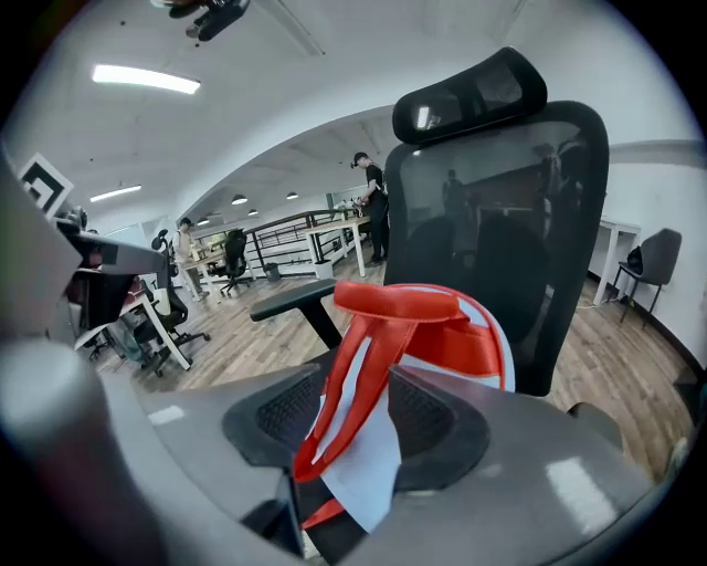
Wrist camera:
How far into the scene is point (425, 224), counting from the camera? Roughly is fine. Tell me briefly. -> Looks like 368 mm.
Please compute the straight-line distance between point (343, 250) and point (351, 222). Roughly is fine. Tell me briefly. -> Around 1618 mm, point to point.
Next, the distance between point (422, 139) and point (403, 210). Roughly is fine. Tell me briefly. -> Around 191 mm, point to point.
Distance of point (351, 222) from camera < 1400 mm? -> No.
